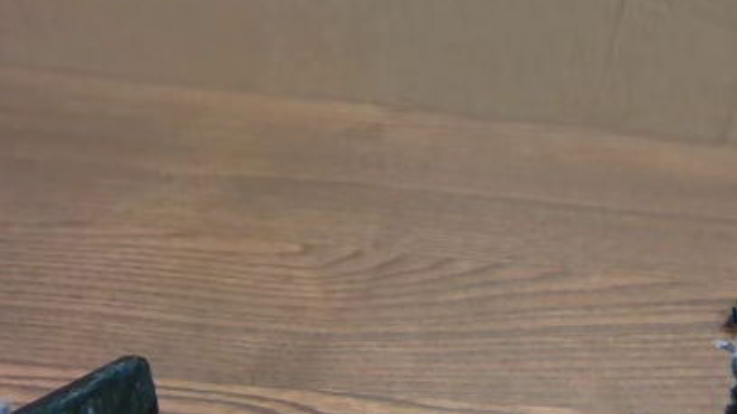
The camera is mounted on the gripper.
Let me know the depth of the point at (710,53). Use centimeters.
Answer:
Roughly 54.7 centimeters from the viewpoint.
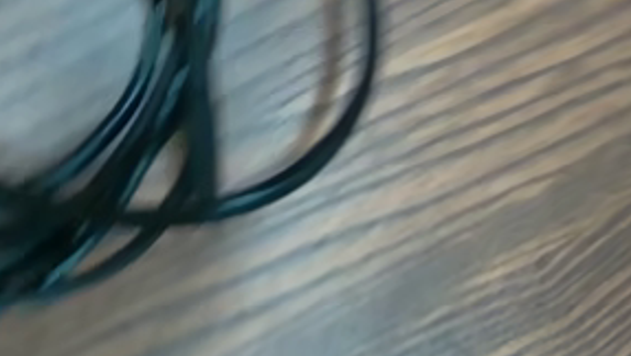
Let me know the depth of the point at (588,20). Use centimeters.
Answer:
Roughly 21.4 centimeters from the viewpoint.
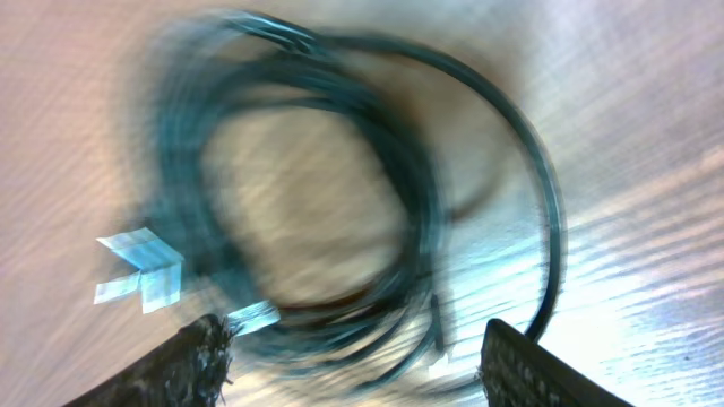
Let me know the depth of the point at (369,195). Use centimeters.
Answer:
Roughly 15.3 centimeters from the viewpoint.
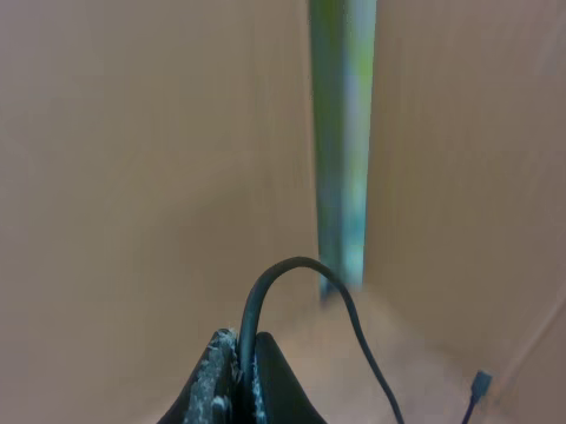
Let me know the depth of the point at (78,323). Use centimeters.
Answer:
Roughly 35.1 centimeters from the viewpoint.
